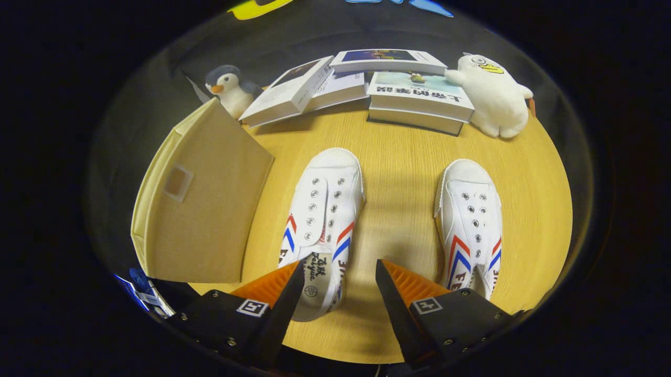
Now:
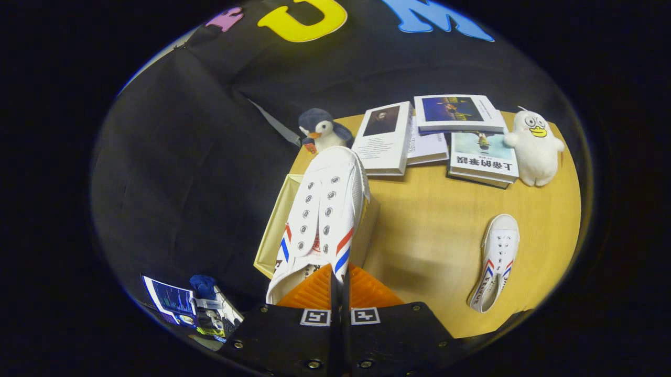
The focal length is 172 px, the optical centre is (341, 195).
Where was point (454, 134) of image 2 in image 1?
[377, 73]
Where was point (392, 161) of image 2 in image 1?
[287, 98]
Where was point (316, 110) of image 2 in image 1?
[225, 66]
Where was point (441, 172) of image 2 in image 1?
[361, 117]
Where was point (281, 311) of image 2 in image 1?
on the gripper
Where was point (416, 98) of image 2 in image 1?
[341, 52]
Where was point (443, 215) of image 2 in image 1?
hidden
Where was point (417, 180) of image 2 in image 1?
[327, 126]
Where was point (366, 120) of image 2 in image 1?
[281, 76]
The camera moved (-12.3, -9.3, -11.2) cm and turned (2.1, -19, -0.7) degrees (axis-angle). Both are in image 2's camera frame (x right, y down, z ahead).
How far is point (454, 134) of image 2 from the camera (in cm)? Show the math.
Same point in image 1: (377, 73)
Lens distortion: too large to triangulate
Estimated depth: about 33.1 cm
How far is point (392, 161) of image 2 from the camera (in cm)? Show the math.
Same point in image 1: (287, 98)
Lens distortion: too large to triangulate
Estimated depth: about 37.3 cm
